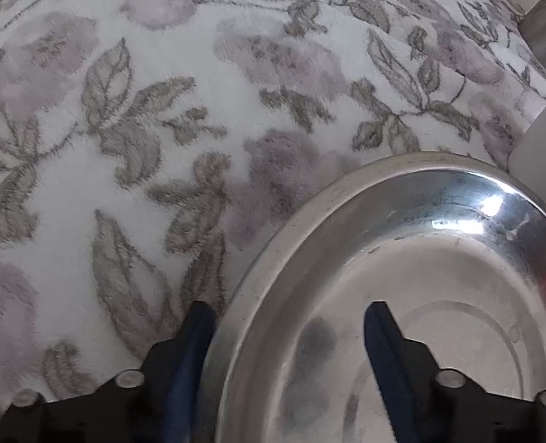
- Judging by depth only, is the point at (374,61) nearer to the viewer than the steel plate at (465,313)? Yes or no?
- no
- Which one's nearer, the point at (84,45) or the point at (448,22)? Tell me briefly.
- The closer one is the point at (84,45).
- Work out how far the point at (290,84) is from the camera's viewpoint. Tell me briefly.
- I'd say 18.1 cm.
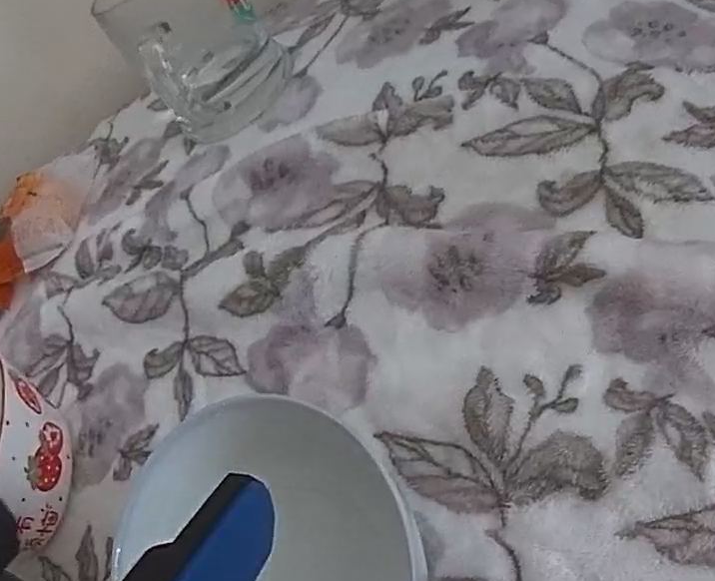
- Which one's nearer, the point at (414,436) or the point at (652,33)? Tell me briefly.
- The closer one is the point at (414,436).
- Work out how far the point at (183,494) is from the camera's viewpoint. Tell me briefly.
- I'd say 20.5 cm.
